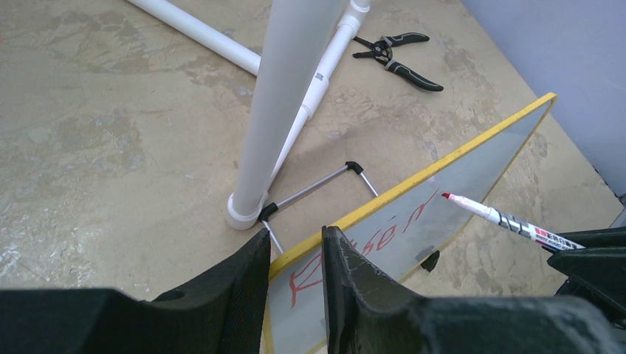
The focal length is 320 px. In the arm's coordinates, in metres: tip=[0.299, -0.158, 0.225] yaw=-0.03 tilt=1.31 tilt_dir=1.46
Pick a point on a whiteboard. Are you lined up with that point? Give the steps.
Whiteboard: pixel (405, 224)
Spot straight below the gripper: (297, 235)
Offset right in the image ≈ 0.089 m
Offset up in the image ≈ 0.028 m
Image right, in the arm's axes = (cos(yaw), sin(yaw)) = (cos(-0.03), sin(-0.03)) = (1.000, -0.030)
Image up, in the arm's axes = (-sin(yaw), cos(yaw)) = (0.030, 1.000)
Move = offset right × image right + offset up × image up = 0.089 × (1.000, -0.030) + 0.028 × (0.030, 1.000) = (0.090, 0.025) m
Goal = tip + move = (0.299, -0.158) + (0.090, 0.025) = (0.389, -0.133) m
Length of the move = √(0.090² + 0.025²) = 0.093 m
Lined up (within 0.02 m)? 0.093 ≥ 0.02, so no
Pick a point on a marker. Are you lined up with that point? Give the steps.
Marker: pixel (503, 219)
Spot straight below the gripper: (297, 235)
Offset right in the image ≈ 0.146 m
Offset up in the image ≈ 0.027 m
Image right, in the arm's axes = (cos(yaw), sin(yaw)) = (cos(-0.03), sin(-0.03)) = (1.000, -0.030)
Image up, in the arm's axes = (-sin(yaw), cos(yaw)) = (0.030, 1.000)
Move = offset right × image right + offset up × image up = 0.146 × (1.000, -0.030) + 0.027 × (0.030, 1.000) = (0.147, 0.023) m
Goal = tip + move = (0.299, -0.158) + (0.147, 0.023) = (0.446, -0.135) m
Length of the move = √(0.147² + 0.023²) = 0.149 m
Lined up (within 0.02 m)? 0.149 ≥ 0.02, so no
